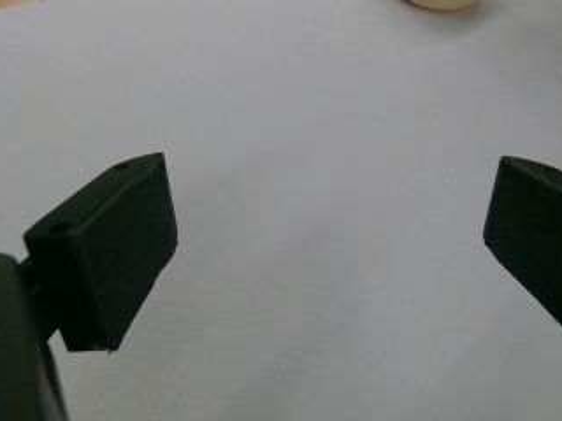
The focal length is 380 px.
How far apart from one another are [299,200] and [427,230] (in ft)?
0.266

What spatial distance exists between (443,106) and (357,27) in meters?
0.116

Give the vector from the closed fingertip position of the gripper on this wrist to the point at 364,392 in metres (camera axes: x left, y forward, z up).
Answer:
(-0.027, 0.072, -0.091)

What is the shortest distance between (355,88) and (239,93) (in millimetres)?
90

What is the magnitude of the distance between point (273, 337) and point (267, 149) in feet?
0.410

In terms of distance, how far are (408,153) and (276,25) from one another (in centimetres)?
17.4

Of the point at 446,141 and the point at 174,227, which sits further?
the point at 446,141

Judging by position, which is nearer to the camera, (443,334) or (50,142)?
(443,334)

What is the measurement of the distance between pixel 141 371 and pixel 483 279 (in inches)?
7.42

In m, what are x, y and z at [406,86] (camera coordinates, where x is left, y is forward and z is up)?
(-0.102, 0.301, 0.100)

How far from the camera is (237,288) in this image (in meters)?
0.206

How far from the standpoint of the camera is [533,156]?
0.870 ft

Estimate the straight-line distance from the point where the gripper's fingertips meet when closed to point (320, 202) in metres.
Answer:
0.131

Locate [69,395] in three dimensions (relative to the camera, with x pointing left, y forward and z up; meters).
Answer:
(0.094, 0.177, -0.083)

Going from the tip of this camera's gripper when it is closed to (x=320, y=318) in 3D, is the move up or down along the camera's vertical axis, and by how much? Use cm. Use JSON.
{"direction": "down", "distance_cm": 6.1}

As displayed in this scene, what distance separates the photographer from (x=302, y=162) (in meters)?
0.255

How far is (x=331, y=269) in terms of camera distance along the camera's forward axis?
8.40 inches

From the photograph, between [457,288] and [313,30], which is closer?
[457,288]

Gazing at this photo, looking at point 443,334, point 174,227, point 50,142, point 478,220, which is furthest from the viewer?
point 50,142

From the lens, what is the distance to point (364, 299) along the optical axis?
8.03 inches

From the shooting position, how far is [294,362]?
0.186 metres

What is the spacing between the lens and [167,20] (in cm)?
33.7

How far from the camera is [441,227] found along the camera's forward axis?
23.0cm

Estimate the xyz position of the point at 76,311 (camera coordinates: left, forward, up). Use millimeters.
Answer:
(37, 71, -18)

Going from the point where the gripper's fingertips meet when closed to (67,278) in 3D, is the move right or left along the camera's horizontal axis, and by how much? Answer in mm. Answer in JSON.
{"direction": "left", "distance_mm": 50}

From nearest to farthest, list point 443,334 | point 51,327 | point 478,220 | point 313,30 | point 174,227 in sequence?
point 51,327
point 174,227
point 443,334
point 478,220
point 313,30

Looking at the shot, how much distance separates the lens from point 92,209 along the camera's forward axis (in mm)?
72
